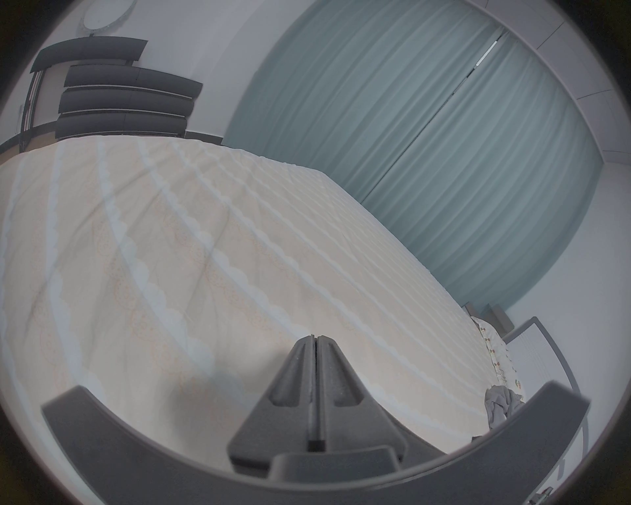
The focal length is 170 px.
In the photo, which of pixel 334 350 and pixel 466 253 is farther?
pixel 466 253

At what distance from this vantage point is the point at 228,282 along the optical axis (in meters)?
0.154

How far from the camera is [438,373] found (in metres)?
0.241

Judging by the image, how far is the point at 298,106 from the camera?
127.7 cm

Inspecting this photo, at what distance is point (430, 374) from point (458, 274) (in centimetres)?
136.0

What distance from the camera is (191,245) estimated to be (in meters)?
0.153

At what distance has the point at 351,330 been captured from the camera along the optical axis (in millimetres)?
206

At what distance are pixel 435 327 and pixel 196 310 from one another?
526 mm

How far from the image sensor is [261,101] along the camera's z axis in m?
1.408

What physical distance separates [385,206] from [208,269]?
1311 millimetres

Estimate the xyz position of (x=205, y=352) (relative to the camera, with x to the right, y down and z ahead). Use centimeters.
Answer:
(-8.0, 7.3, 10.0)

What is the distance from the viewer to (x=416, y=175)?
1.070m

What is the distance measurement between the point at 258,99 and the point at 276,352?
223.5 centimetres

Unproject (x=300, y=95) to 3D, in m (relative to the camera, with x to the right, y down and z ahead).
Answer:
(-0.131, -1.456, 1.225)

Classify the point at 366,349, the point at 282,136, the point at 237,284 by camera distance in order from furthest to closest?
1. the point at 282,136
2. the point at 366,349
3. the point at 237,284

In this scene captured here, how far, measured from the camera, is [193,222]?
0.174 metres

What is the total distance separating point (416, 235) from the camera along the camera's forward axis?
1.196 metres

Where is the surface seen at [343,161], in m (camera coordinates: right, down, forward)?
(0.227, -0.738, 1.266)

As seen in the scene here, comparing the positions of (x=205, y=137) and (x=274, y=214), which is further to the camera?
(x=205, y=137)

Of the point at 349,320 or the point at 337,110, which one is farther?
the point at 337,110

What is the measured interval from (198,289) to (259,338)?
0.068m

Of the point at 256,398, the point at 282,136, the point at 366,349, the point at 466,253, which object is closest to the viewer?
the point at 256,398

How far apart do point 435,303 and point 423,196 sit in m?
0.895
